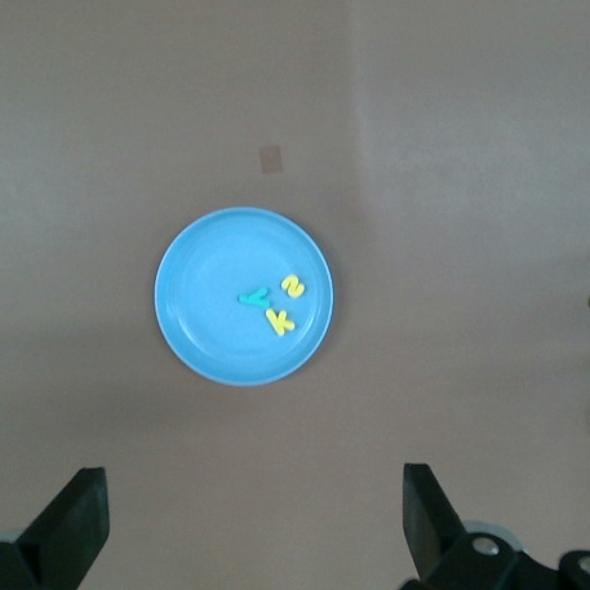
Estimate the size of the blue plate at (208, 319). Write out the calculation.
Physical size ~ 20.0 cm
Opposite edges: (154, 296), (333, 296)
Size in the image = 333 - 154 = 179 px
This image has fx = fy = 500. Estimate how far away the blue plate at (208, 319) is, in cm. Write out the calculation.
Distance from the camera = focal length * physical size / size in the image = 500 * 20.0 / 179 = 55.9 cm
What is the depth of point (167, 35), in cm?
55.2
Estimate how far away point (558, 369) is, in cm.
59.0
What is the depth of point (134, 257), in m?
0.575
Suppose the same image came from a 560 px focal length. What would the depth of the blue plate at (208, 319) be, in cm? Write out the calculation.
Distance from the camera = focal length * physical size / size in the image = 560 * 20.0 / 179 = 62.6 cm
